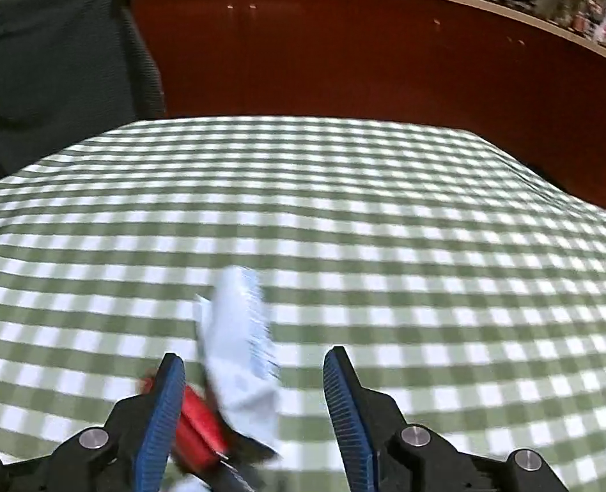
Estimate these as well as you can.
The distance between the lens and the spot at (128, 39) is 41 inches.
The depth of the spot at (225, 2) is 42 inches.
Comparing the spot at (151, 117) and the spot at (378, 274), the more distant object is the spot at (151, 117).
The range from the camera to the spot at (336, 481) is 6 inches.
